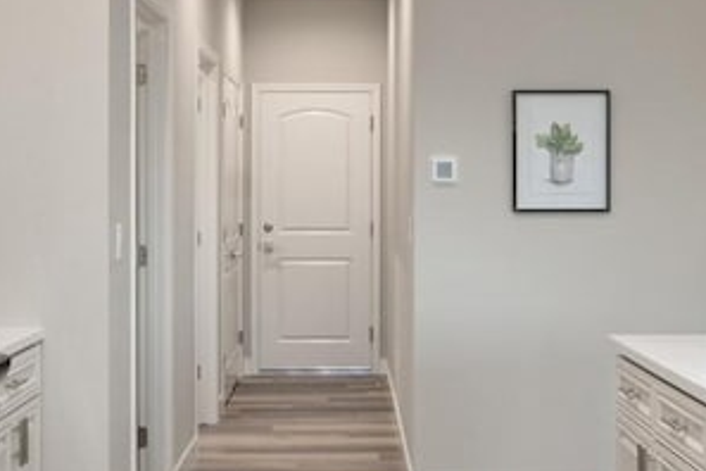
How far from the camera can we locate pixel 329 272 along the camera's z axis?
786 cm

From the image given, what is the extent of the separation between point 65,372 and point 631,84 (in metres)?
2.52

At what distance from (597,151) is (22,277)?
92.1 inches

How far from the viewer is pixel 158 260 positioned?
4.46m

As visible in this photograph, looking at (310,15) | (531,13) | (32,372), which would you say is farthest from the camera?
(310,15)

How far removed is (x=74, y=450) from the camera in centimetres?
328

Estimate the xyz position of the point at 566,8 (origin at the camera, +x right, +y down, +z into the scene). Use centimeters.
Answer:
(88, -93, 437)

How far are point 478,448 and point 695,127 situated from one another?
5.23 ft

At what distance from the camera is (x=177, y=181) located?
470 cm

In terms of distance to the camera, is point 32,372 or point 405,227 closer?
point 32,372

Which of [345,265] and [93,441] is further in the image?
[345,265]

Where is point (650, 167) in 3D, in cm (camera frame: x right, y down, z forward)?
(123, -28, 439)

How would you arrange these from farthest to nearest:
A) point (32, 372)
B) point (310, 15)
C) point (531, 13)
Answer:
point (310, 15), point (531, 13), point (32, 372)

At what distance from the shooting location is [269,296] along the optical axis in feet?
25.8

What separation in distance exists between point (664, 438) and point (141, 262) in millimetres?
2495

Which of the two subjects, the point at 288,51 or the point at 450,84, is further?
the point at 288,51

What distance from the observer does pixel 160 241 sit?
4.44 metres

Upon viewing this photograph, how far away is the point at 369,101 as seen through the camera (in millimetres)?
7828

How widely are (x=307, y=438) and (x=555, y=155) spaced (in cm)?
221

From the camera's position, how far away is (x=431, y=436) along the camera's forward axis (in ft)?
14.4

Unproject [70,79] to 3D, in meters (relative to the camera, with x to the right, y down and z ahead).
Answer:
(-0.86, -0.47, 3.28)

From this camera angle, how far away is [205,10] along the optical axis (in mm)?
5593

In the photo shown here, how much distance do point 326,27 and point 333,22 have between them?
6 cm
